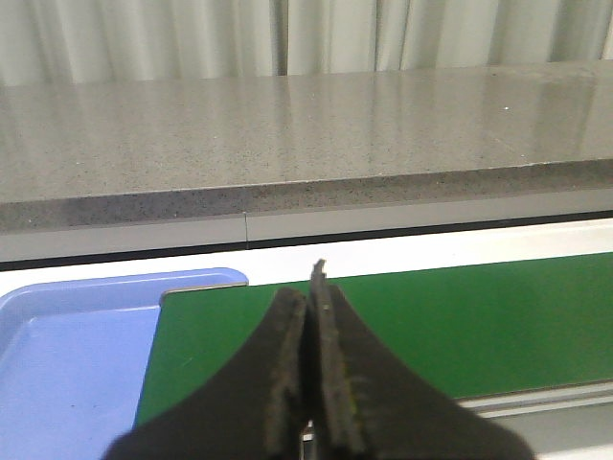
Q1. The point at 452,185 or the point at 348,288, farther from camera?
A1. The point at 452,185

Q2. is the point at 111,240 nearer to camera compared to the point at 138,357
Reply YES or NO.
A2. NO

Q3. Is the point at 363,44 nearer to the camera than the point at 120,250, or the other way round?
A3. The point at 120,250

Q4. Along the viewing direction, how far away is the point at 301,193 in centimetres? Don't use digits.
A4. Fifty-nine centimetres

